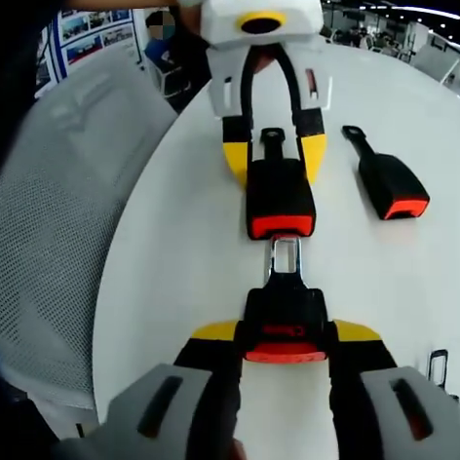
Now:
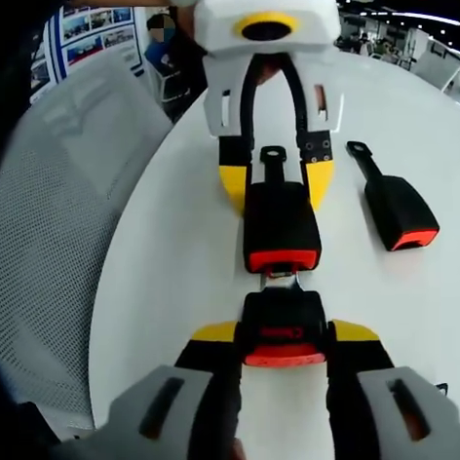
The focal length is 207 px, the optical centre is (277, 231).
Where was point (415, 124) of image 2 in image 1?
[411, 111]
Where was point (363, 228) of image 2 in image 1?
[357, 200]
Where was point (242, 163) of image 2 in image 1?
[243, 140]
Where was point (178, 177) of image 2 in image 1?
[184, 160]
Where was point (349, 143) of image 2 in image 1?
[344, 127]
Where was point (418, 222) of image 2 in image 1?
[408, 192]
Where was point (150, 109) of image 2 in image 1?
[155, 101]
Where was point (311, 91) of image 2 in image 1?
[302, 75]
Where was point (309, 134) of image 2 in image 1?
[303, 112]
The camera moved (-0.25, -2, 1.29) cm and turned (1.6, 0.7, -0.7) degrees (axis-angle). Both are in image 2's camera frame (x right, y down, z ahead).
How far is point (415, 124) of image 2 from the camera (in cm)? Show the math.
Same point in image 1: (411, 111)
Lens distortion: too large to triangulate
Depth ~ 31.6 cm
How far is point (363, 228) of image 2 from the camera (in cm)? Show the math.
Same point in image 1: (357, 200)
Lens distortion: too large to triangulate
Depth ~ 17.1 cm
